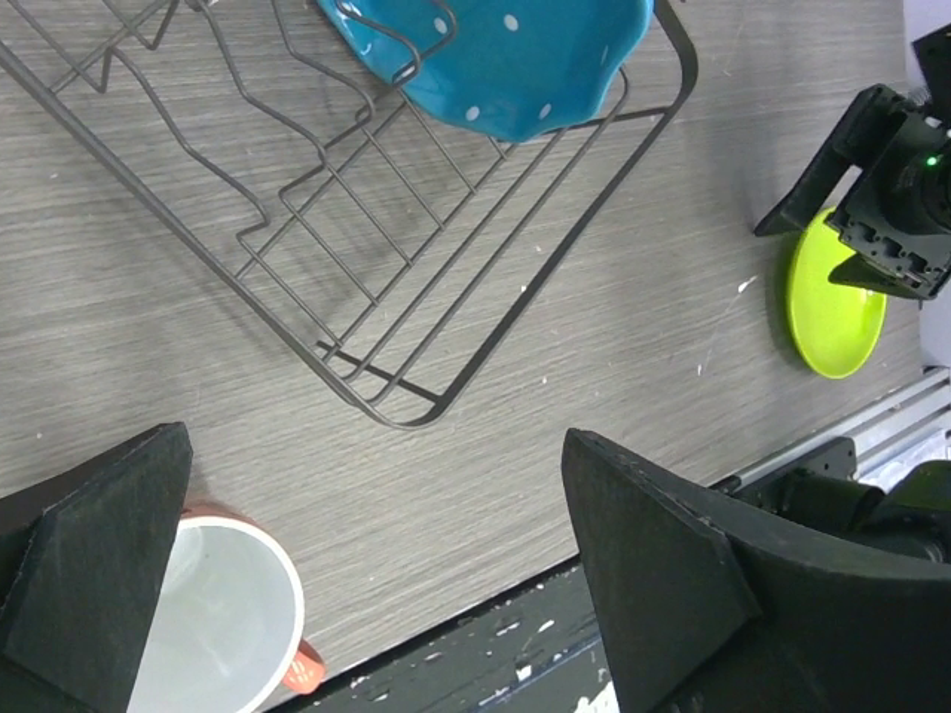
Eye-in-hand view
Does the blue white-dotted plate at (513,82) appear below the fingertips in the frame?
No.

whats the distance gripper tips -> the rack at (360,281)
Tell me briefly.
About 22.1 centimetres from the rack.

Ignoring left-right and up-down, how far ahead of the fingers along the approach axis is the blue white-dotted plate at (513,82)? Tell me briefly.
About 20.3 centimetres along the axis.

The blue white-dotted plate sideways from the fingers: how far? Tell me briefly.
Maybe 6.3 centimetres right.

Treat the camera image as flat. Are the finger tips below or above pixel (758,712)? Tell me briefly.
The finger tips appear above pixel (758,712) in the camera image.

